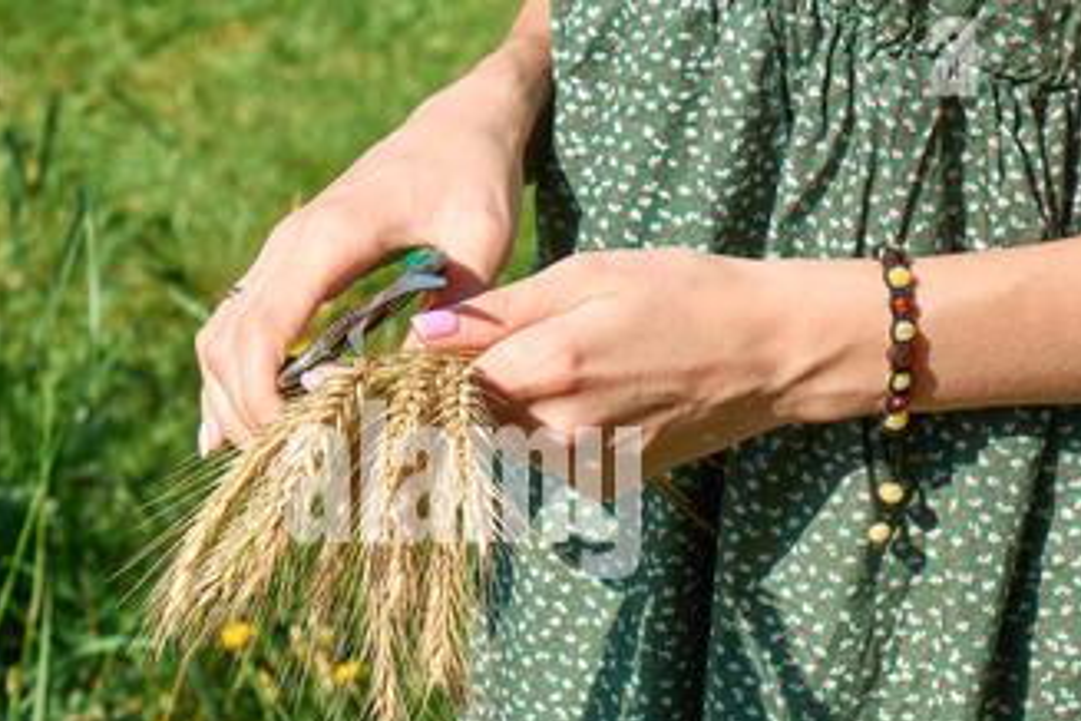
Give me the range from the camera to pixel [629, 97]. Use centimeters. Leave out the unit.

97.3

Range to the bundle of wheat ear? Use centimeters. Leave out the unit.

89.0

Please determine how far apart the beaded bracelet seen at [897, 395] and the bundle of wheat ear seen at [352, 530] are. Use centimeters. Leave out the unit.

18.7

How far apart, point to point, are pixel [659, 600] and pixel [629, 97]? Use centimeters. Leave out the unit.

18.5

